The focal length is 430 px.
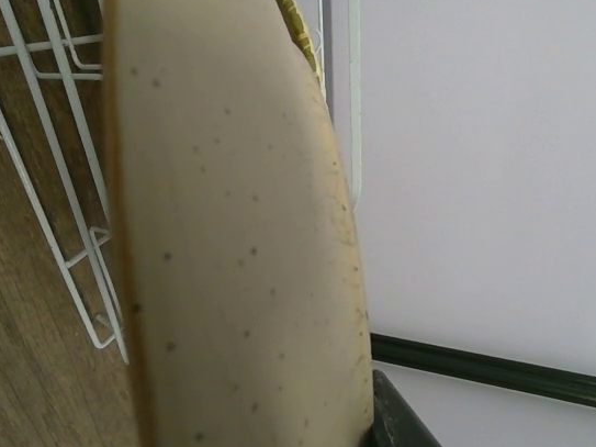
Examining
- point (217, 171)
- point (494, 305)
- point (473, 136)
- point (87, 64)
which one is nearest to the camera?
point (217, 171)

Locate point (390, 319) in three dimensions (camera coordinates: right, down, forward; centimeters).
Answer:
(13.7, 14.2, 62.8)

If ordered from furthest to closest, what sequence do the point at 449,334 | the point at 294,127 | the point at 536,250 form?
the point at 449,334, the point at 536,250, the point at 294,127

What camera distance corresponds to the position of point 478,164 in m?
0.462

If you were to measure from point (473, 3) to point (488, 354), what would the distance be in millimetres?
452

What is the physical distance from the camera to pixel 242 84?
7.0cm

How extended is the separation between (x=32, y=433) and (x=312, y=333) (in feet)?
0.878

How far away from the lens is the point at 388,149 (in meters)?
0.495

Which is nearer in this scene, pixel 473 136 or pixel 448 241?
pixel 473 136

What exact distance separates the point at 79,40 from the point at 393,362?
22.07 inches

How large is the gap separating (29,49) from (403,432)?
0.259 meters

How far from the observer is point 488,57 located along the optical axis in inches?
16.01

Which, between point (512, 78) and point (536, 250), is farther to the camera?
point (536, 250)

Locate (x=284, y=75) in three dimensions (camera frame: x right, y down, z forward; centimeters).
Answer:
(-0.2, -2.8, 8.3)

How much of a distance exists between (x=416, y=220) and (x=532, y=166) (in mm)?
143

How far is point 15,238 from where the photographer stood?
0.234 meters

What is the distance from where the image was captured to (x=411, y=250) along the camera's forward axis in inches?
21.77

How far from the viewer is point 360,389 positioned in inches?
2.96

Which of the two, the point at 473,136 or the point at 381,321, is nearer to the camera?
the point at 473,136

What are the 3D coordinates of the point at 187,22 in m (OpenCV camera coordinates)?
(-0.016, -0.029, 0.063)

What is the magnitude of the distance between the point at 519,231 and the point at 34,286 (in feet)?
1.539

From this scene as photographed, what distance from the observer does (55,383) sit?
26.6 cm

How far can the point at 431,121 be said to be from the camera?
0.459 metres
